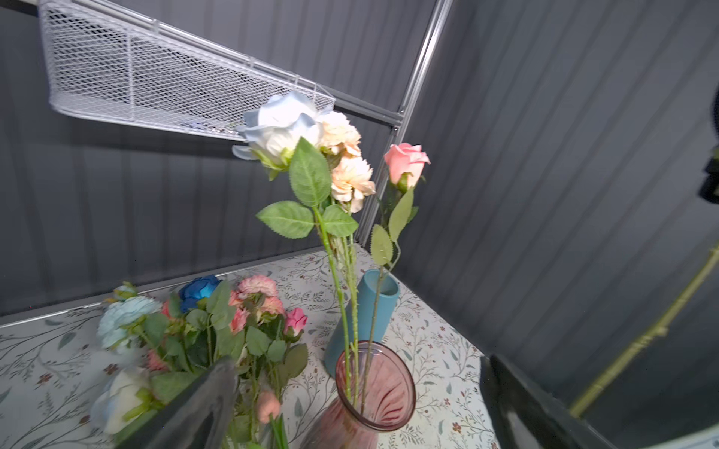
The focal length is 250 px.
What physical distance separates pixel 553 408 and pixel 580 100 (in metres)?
0.732

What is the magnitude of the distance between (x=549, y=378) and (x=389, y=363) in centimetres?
60.2

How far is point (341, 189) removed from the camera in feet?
0.957

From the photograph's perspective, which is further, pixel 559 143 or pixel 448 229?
pixel 448 229

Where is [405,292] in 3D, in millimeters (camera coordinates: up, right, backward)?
(-208, 152, -825)

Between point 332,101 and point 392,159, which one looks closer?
point 392,159

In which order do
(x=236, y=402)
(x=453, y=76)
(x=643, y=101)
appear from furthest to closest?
(x=453, y=76) > (x=643, y=101) > (x=236, y=402)

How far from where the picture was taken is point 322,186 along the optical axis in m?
0.247

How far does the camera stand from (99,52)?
0.332 m

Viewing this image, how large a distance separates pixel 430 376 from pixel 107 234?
71.7cm

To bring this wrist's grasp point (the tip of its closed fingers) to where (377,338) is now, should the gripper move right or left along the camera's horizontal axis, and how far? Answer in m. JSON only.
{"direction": "right", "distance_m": 0.033}

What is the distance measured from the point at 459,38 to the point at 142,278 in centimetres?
99.0

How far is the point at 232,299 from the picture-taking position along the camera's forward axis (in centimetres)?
48.0

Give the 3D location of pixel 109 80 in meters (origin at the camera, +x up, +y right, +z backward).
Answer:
(0.187, -0.347, -0.349)

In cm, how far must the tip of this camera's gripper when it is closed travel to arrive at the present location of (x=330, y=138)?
21.7

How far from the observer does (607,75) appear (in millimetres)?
531

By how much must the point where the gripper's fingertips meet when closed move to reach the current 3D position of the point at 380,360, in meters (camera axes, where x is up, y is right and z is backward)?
(-0.117, 0.027, -0.234)

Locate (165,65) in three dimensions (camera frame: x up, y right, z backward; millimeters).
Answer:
(227, -295, -382)

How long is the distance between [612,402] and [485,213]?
49.4 centimetres

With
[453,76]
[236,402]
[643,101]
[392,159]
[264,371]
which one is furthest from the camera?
[453,76]

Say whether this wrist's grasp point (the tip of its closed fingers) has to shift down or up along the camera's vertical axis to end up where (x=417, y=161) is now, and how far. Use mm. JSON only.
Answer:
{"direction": "up", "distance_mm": 124}

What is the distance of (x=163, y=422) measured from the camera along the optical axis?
64mm

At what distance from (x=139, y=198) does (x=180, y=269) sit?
0.636ft

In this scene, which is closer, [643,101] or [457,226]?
[643,101]

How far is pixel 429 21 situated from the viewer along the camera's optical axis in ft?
2.429

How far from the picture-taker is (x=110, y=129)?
1.329 ft

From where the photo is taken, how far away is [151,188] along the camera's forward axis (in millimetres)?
482
